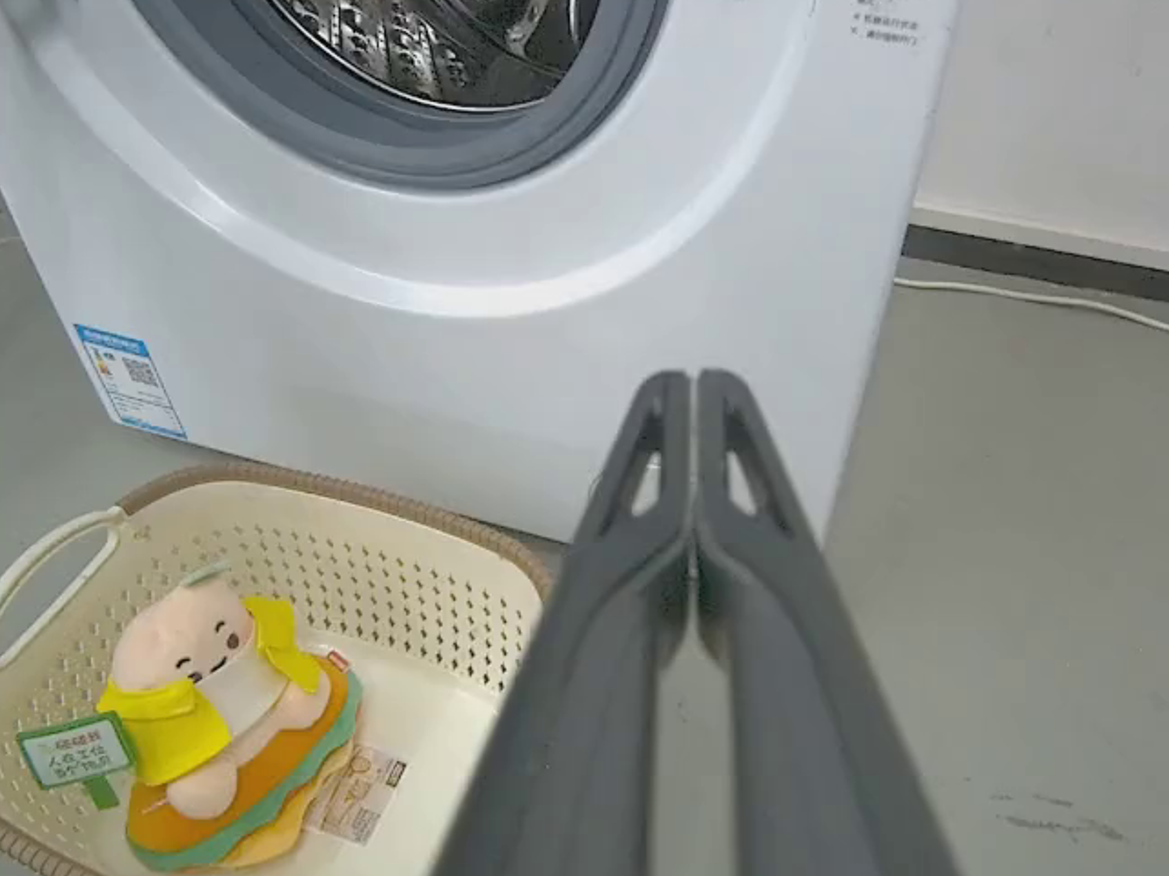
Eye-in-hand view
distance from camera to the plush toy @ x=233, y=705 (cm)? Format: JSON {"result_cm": 48.4}
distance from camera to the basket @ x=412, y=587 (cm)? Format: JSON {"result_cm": 58.7}
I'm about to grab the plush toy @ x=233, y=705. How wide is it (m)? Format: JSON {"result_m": 0.133}
